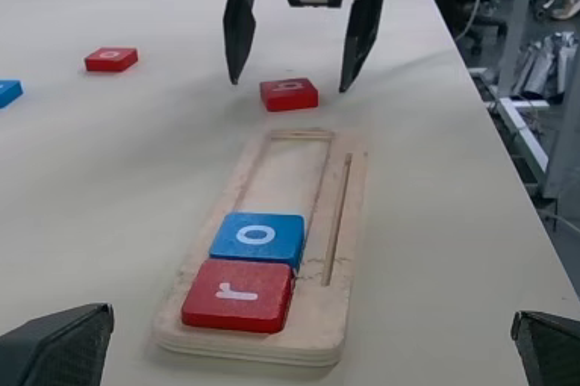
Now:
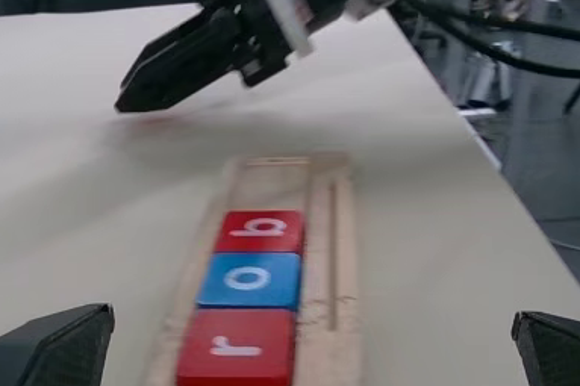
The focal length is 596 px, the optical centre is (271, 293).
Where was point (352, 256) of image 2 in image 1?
[355, 224]
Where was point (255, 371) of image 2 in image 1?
[251, 314]
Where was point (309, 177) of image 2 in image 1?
[328, 151]
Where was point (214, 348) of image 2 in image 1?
[218, 292]
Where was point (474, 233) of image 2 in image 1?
[474, 212]
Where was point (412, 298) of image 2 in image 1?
[405, 265]
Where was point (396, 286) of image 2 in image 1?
[392, 254]
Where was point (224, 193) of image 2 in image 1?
[249, 160]
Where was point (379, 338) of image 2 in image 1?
[369, 296]
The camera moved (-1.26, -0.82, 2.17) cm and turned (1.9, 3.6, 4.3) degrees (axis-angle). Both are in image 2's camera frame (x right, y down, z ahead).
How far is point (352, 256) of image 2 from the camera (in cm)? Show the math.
Match in image 1: (355, 224)
Lens distortion: small
With the camera's turn undone = (355, 224) rotated by (-1.9, -3.6, -4.3) degrees = (312, 240)
Disparity in x = 312 - 352 = -40 px
Pixels from centre = 312 - 271 = 41 px
Depth = (focal length × move right - pixels from centre × move ahead) / disparity = (596 × (-1.26) - 41 × 2.17) / (-40) = (-750.96 - 88.97) / (-40) = -839.93 / (-40) = 21.0 cm
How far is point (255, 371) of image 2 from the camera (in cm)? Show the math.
Match in image 1: (251, 314)
Lens distortion: small
With the camera's turn undone = (251, 314) rotated by (-1.9, -3.6, -4.3) degrees = (216, 337)
Disparity in x = 216 - 255 = -39 px
Pixels from centre = 216 - 271 = -55 px
Depth = (focal length × move right - pixels from centre × move ahead) / disparity = (596 × (-1.26) - (-55) × 2.17) / (-39) = (-750.96 - (-119.35)) / (-39) = -631.61 / (-39) = 16.2 cm
